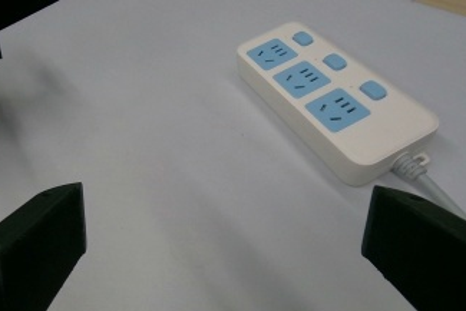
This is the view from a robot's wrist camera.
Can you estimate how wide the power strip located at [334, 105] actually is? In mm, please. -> For the power strip located at [334, 105], the width is 77 mm.
